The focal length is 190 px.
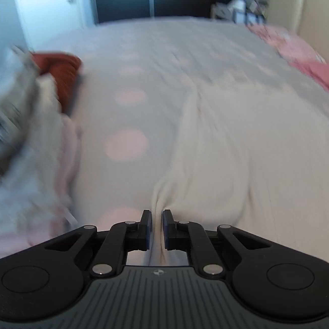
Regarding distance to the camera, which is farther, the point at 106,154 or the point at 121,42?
the point at 121,42

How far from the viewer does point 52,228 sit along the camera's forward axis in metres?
0.198

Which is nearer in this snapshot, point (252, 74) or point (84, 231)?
point (84, 231)

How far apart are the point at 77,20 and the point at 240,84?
7.579ft

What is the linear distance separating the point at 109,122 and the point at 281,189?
342 millimetres

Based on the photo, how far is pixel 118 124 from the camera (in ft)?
1.168

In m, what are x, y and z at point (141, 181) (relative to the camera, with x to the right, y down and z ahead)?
(-0.034, 0.026, 0.280)

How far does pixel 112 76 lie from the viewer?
0.491 meters

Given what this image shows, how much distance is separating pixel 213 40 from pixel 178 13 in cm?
163.9

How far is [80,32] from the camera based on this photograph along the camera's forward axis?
3.260 ft

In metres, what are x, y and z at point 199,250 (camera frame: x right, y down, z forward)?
(0.015, 0.036, 0.073)

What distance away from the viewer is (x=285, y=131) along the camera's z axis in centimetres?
36.2

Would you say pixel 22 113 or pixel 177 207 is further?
pixel 177 207

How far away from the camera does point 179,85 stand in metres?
0.454

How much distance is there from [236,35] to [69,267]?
1.267m

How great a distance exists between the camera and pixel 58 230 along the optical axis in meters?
0.209

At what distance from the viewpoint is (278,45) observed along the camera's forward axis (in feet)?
2.675
